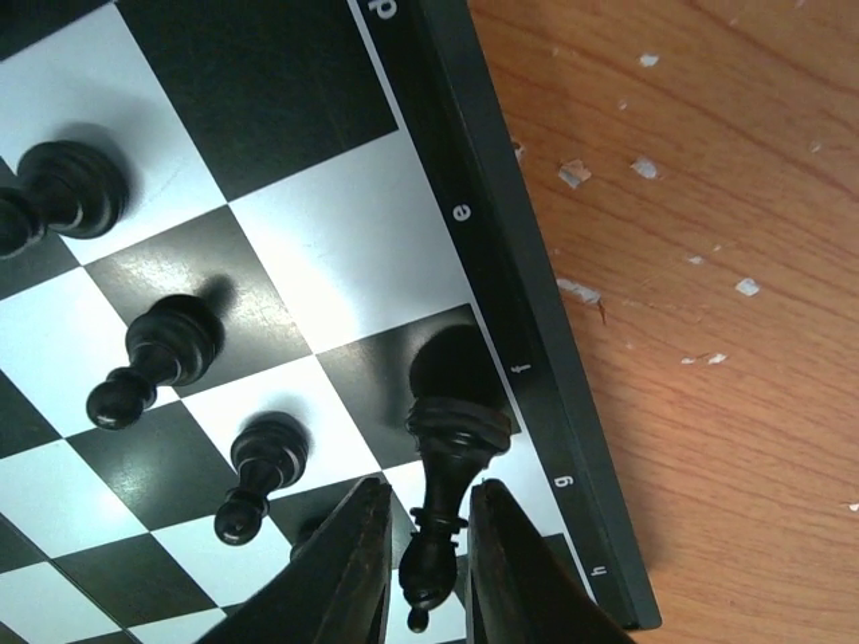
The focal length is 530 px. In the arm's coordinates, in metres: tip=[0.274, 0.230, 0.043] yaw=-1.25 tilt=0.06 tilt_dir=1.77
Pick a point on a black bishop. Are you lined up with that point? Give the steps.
Black bishop: pixel (454, 450)
Spot straight below the gripper: (437, 498)
Gap right in the image ≈ 0.003 m
Gap up in the image ≈ 0.011 m
Image right, in the arm's axes = (cos(yaw), sin(yaw)) = (cos(-1.25), sin(-1.25)) = (0.315, -0.949)
Image up, in the arm's axes = (-sin(yaw), cos(yaw)) = (0.949, 0.315)
Move = gap right · image right + gap up · image up = 0.003 · (0.315, -0.949) + 0.011 · (0.949, 0.315) = (0.011, 0.001) m
New position = tip + move = (0.274, 0.230) + (0.011, 0.001) = (0.285, 0.231) m
Length of the move = √(0.011² + 0.001²) = 0.011 m
Lined up (within 0.02 m)? 0.011 < 0.02, so yes
